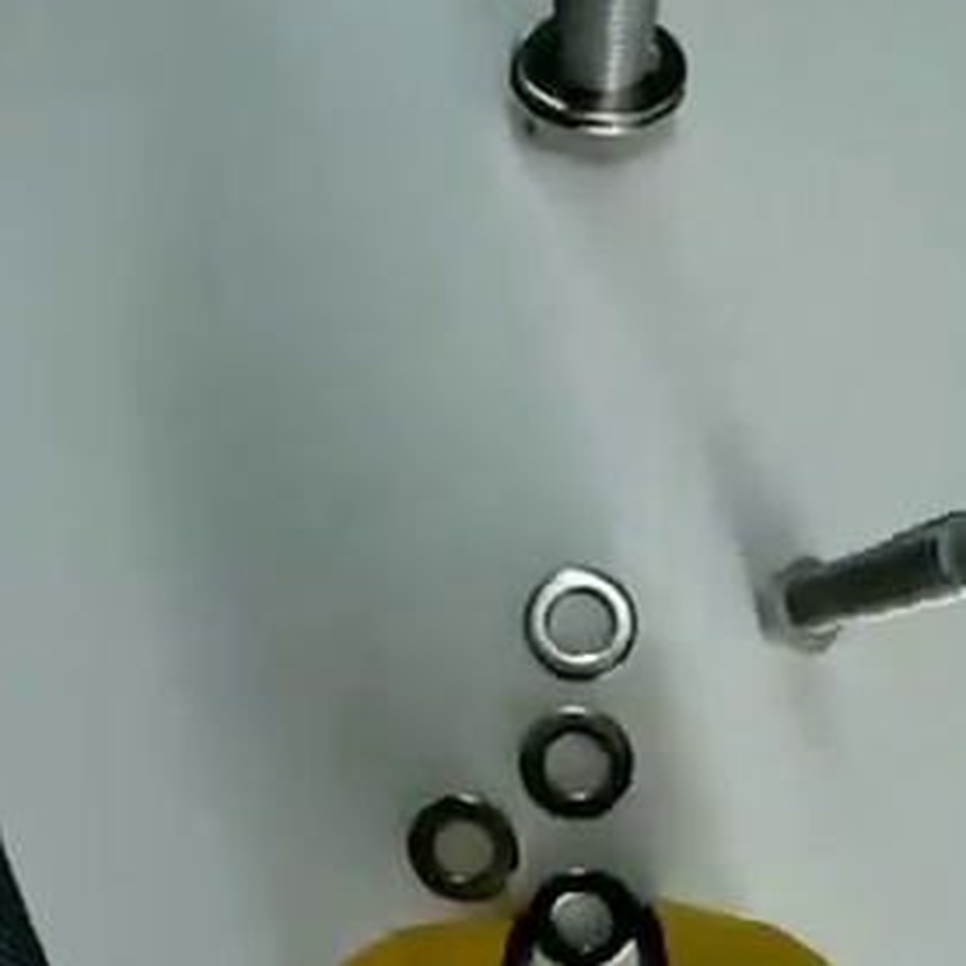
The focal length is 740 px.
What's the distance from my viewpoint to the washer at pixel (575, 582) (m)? 0.128 m
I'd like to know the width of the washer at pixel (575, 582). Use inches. 0.8 in
